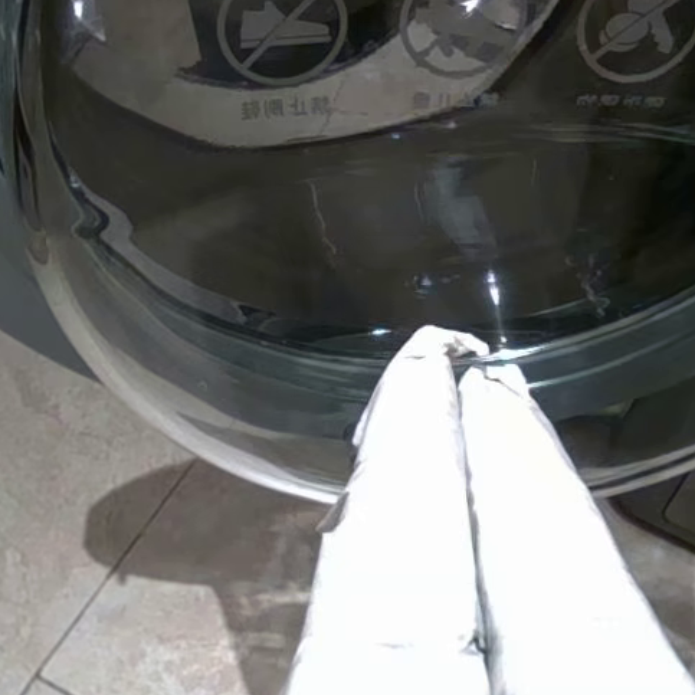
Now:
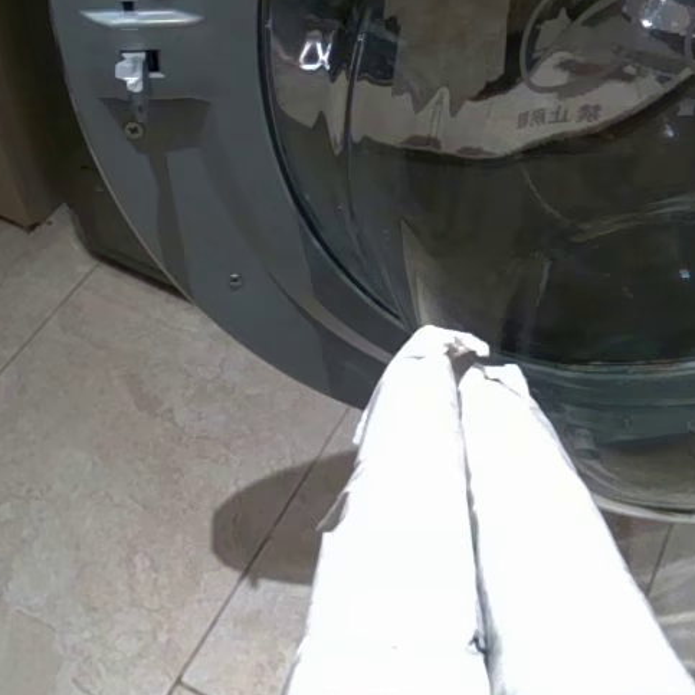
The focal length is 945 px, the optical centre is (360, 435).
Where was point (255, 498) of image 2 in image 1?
[131, 495]
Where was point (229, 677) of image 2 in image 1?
[88, 671]
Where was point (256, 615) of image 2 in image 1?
[121, 611]
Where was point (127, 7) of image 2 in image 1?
out of view
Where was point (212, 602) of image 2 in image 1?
[78, 597]
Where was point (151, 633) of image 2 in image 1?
[14, 627]
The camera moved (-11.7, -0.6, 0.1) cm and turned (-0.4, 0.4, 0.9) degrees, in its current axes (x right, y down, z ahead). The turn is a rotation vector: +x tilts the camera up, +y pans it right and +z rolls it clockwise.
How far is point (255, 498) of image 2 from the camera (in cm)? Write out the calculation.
Same point in image 1: (131, 495)
Lens distortion: small
With the camera's turn undone = (131, 495) rotated by (0.4, -0.4, -0.9) degrees = (125, 492)
Disparity in x = 125 - 255 = -130 px
Pixels from centre = 125 - 360 = -235 px
Depth = (focal length · move right - pixels from centre · move ahead) / disparity = (945 · (-11.7) - (-235) · 0.1) / (-130) = (-11056.5 - (-23.5)) / (-130) = -11033 / (-130) = 84.9 cm
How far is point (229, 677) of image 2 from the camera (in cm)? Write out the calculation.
Same point in image 1: (88, 671)
Lens distortion: small
With the camera's turn undone = (88, 671) rotated by (0.4, -0.4, -0.9) degrees = (85, 669)
Disparity in x = 85 - 229 = -144 px
Pixels from centre = 85 - 360 = -275 px
Depth = (focal length · move right - pixels from centre · move ahead) / disparity = (945 · (-11.7) - (-275) · 0.1) / (-144) = (-11056.5 - (-27.5)) / (-144) = -11029 / (-144) = 76.6 cm
